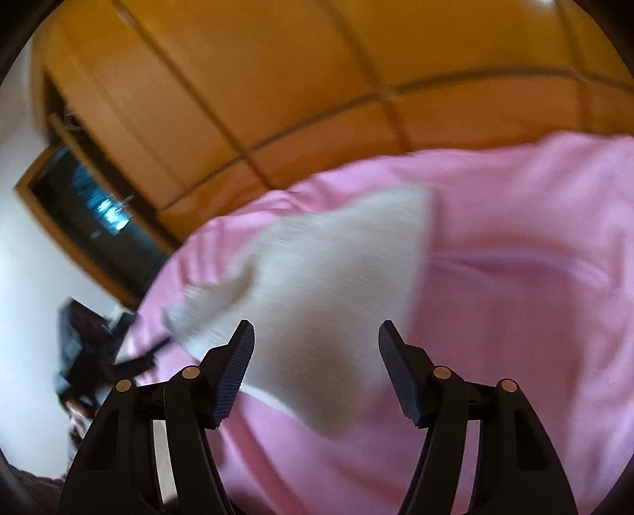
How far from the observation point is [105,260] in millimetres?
1902

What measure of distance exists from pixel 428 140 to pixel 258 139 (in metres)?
0.351

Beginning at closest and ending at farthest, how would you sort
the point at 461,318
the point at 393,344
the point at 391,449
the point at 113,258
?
the point at 393,344, the point at 391,449, the point at 461,318, the point at 113,258

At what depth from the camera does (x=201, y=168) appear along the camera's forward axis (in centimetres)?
60.9

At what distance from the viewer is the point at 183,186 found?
2.316 ft

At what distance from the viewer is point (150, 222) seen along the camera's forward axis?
1.009 metres

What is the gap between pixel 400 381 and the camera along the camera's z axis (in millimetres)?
80

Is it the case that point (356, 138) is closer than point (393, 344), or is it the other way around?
point (393, 344)

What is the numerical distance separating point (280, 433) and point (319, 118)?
1.572 feet

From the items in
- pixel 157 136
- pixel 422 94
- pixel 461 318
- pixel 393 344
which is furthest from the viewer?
pixel 157 136

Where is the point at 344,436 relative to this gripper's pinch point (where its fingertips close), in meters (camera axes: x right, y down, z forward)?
(0.024, 0.105, 0.032)

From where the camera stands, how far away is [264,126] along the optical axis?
1.469ft

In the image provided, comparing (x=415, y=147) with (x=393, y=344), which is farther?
(x=415, y=147)

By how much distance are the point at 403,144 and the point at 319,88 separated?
176 millimetres

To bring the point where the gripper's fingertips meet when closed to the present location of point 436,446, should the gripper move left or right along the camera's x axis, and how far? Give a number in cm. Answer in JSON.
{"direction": "right", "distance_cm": 2.9}

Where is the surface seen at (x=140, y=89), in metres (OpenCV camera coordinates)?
(-0.462, -0.465, 0.392)

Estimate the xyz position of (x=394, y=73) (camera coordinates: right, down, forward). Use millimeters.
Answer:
(122, -290, 271)

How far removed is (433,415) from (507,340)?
0.141 meters

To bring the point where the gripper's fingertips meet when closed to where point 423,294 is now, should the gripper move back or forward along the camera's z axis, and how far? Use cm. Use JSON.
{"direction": "forward", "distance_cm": 7.4}

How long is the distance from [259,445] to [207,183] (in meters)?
0.684

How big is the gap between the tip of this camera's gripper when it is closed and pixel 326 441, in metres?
0.120

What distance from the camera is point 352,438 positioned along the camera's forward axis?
6.19 inches

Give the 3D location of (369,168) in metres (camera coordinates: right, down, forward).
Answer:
(0.096, -0.166, 0.395)

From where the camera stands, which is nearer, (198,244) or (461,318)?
(461,318)

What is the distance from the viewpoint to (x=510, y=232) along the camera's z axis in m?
0.179

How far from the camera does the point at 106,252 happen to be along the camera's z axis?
1.917m

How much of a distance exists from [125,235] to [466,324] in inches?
117.62
